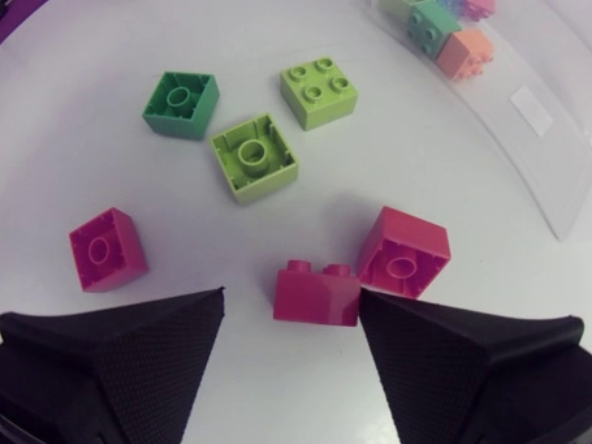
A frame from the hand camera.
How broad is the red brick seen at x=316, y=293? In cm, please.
Roughly 2.0 centimeters.
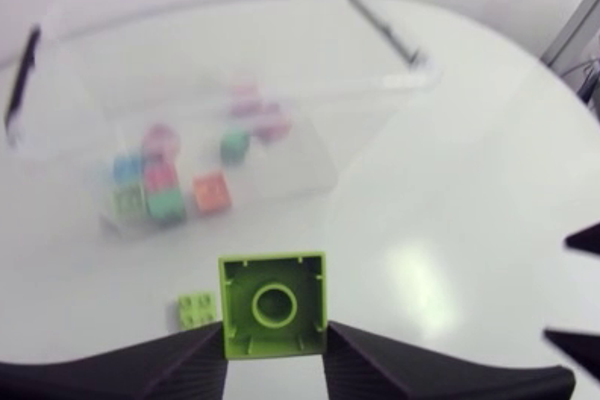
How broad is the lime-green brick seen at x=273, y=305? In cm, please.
Roughly 3.2 centimeters.
